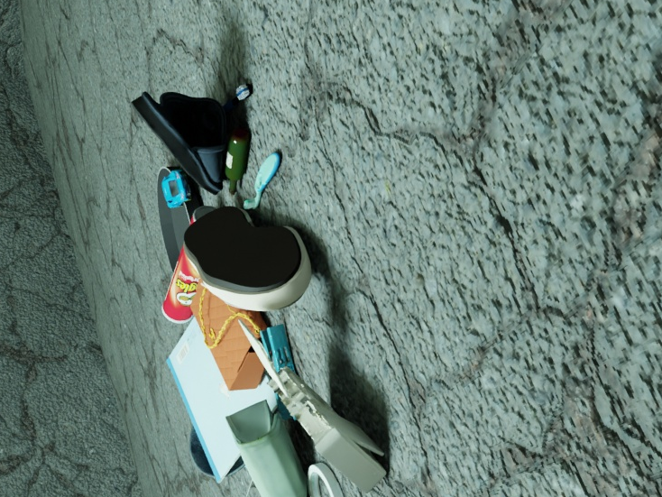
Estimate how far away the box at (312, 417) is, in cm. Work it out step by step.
Opposite edges: (238, 322), (386, 472)
True size across the line of sight ~ 21.4 cm
Size in pixels = sqrt((386 - 238)**2 + (472 - 322)**2) = 211 px
Focal length ~ 830 px
Depth = focal length * true size / size in pixels = 830 * 21.4 / 211 = 84.2 cm
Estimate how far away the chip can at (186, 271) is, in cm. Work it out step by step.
Opposite edges: (201, 206), (175, 323)
True size across the line of sight ~ 17.8 cm
Size in pixels = sqrt((201 - 175)**2 + (323 - 206)**2) = 120 px
Depth = focal length * true size / size in pixels = 830 * 17.8 / 120 = 123.1 cm
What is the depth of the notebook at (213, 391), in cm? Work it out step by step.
Opposite edges: (181, 336), (275, 407)
True size across the line of sight ~ 17.7 cm
Size in pixels = sqrt((275 - 181)**2 + (407 - 336)**2) = 118 px
Depth = focal length * true size / size in pixels = 830 * 17.7 / 118 = 124.5 cm
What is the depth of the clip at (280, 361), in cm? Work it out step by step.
Opposite edges: (266, 327), (288, 419)
True size across the line of sight ~ 12.1 cm
Size in pixels = sqrt((288 - 266)**2 + (419 - 327)**2) = 95 px
Depth = focal length * true size / size in pixels = 830 * 12.1 / 95 = 105.7 cm
